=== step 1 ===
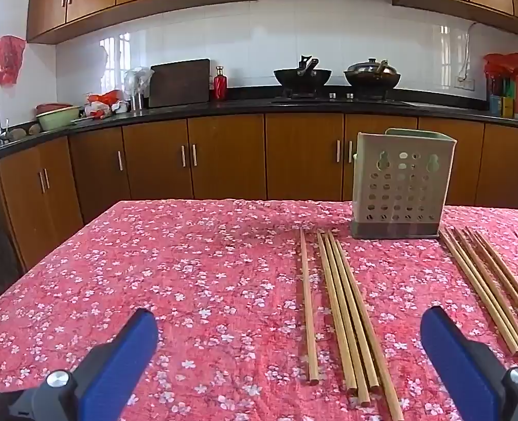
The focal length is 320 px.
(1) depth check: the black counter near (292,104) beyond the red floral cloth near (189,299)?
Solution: yes
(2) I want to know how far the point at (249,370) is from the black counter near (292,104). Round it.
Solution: approx. 141 centimetres
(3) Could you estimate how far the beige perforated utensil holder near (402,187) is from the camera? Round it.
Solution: approx. 39 centimetres
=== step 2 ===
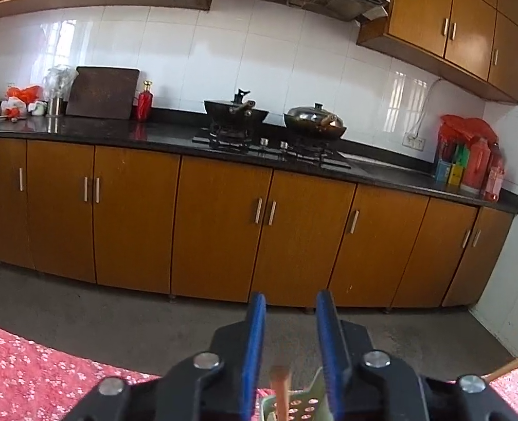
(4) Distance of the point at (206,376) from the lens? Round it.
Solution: approx. 8 centimetres
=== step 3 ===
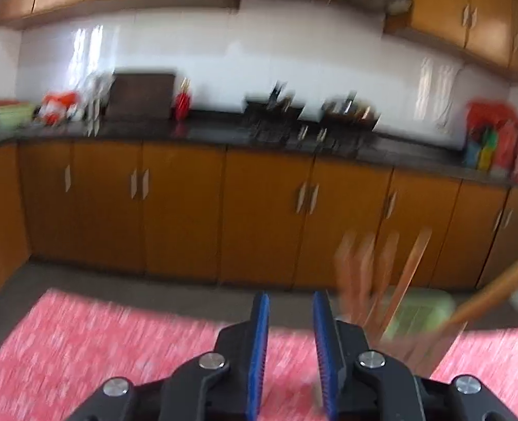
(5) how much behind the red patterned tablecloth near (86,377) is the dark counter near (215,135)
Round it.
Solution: approx. 108 centimetres
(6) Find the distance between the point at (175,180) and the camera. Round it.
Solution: approx. 139 centimetres
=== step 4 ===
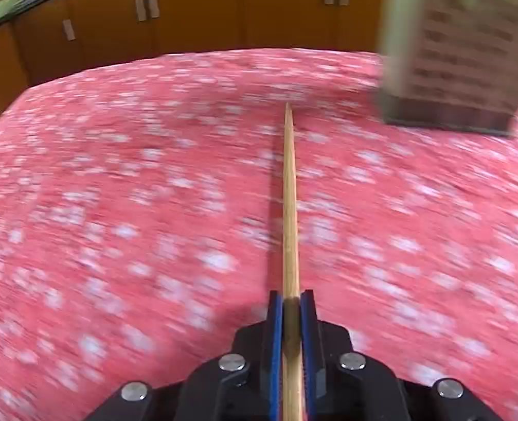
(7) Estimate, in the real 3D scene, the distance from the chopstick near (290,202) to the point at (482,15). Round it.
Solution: approx. 18 centimetres
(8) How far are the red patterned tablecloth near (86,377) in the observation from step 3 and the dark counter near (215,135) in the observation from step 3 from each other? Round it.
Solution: approx. 121 centimetres
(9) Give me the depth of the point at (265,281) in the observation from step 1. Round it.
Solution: approx. 34 centimetres
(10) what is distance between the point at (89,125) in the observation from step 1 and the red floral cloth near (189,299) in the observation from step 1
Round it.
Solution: approx. 166 centimetres
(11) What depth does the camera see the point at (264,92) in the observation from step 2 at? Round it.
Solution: approx. 173 centimetres
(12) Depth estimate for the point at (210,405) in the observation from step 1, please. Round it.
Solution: approx. 19 centimetres
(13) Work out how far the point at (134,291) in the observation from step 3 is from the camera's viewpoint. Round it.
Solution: approx. 147 centimetres
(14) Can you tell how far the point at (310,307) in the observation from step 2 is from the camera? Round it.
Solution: approx. 158 centimetres
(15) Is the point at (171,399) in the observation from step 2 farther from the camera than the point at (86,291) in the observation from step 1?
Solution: no
